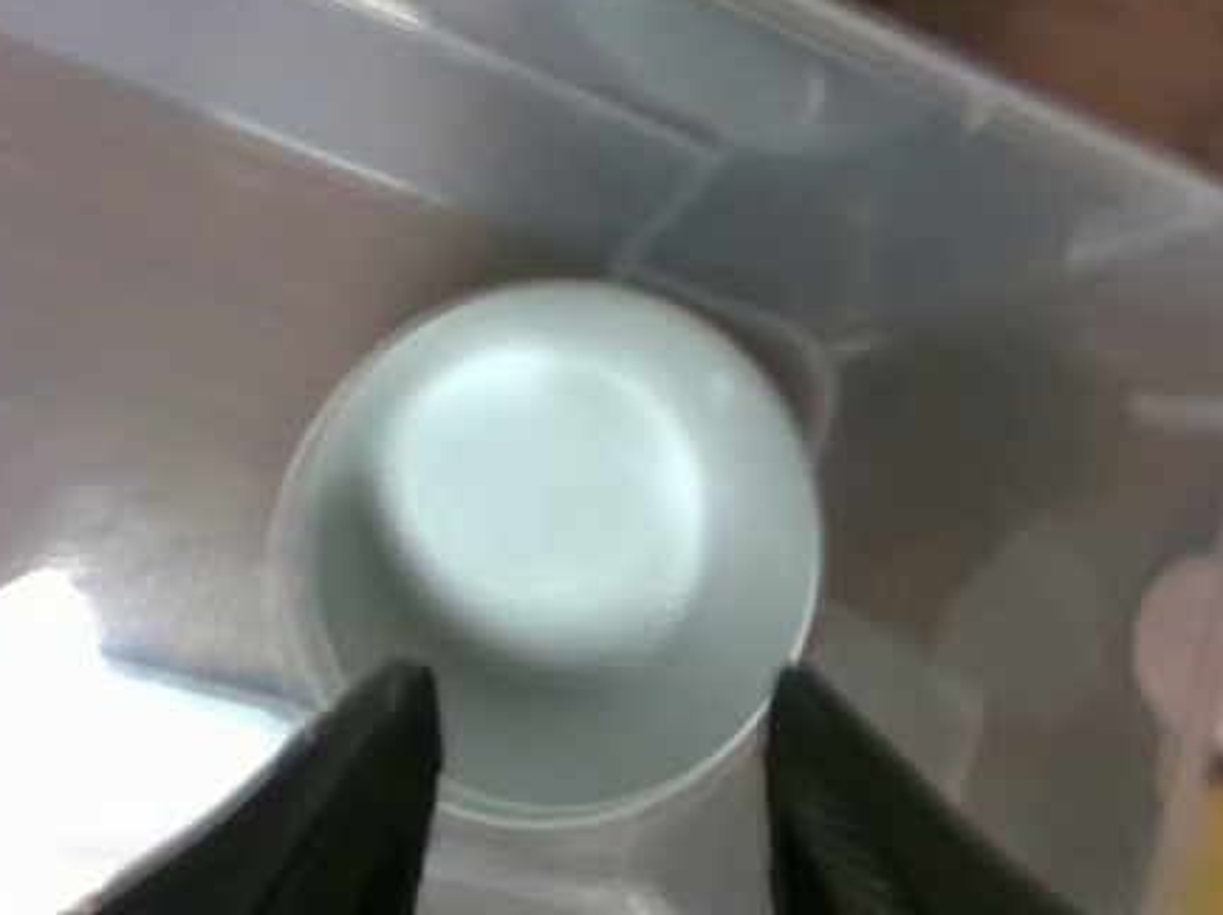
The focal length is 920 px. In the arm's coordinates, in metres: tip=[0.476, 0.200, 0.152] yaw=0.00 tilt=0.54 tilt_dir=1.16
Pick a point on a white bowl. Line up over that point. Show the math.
White bowl: at (546, 523)
Spot straight below the gripper: (457, 572)
Offset right in the image ~ 0.023 m
Offset up in the image ~ 0.013 m
Image right, in the arm's axes = (cos(yaw), sin(yaw)) = (cos(0.00), sin(0.00)) = (1.000, 0.000)
Image up, in the arm's axes = (-sin(yaw), cos(yaw)) = (0.000, 1.000)
Move = offset right * image right + offset up * image up = 0.023 * (1.000, 0.000) + 0.013 * (0.000, 1.000) = (0.023, 0.013) m
Goal = tip + move = (0.476, 0.200) + (0.023, 0.013) = (0.499, 0.213) m
Distance to move = sqrt(0.023**2 + 0.013**2) = 0.026 m
Lined up to begin with (within 0.02 m)? 0.026 >= 0.02, so no
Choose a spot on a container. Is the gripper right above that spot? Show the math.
Container: at (125, 139)
Spot straight below the gripper: (457, 572)
Offset right in the image ~ -0.083 m
Offset up in the image ~ 0.107 m
Image right, in the arm's axes = (cos(yaw), sin(yaw)) = (cos(0.00), sin(0.00)) = (1.000, 0.000)
Image up, in the arm's axes = (-sin(yaw), cos(yaw)) = (0.000, 1.000)
Move = offset right * image right + offset up * image up = -0.083 * (1.000, 0.000) + 0.107 * (0.000, 1.000) = (-0.083, 0.107) m
Goal = tip + move = (0.476, 0.200) + (-0.083, 0.107) = (0.393, 0.307) m
Distance to move = sqrt((-0.083)**2 + 0.107**2) = 0.135 m
Lined up (within 0.02 m)? 0.135 >= 0.02, so no
